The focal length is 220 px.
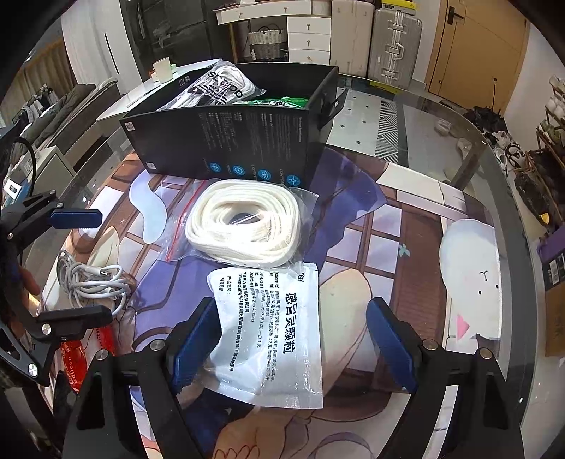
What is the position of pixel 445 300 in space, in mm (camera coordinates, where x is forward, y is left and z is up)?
(119, -105, -38)

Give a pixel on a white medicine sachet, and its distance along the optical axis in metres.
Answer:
[275, 328], 0.105 metres

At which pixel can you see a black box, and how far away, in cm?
(230, 141), 12.9 cm

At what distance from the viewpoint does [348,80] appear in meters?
0.334

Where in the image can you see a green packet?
(279, 102)

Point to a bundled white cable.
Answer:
(92, 282)

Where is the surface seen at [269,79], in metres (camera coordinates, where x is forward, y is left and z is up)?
(0.176, 0.024, 0.171)

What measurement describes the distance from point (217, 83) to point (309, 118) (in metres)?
0.128

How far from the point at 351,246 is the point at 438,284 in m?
0.069

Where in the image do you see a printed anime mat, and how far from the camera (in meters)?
(406,230), 0.146 meters

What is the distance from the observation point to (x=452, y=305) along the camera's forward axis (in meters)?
0.116

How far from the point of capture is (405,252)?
137 mm

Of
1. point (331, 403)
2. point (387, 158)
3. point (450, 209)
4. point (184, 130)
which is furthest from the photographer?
point (387, 158)

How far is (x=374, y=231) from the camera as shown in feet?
0.477

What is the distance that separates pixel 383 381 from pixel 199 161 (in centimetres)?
20.0

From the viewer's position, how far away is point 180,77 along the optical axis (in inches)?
6.54

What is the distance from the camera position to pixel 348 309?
4.74 inches

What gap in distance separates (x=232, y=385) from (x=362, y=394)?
0.070 meters

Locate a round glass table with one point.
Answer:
(441,117)

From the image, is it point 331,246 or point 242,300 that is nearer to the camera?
point 242,300

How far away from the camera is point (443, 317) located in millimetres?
113

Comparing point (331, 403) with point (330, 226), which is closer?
point (331, 403)

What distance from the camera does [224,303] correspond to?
10.7 centimetres
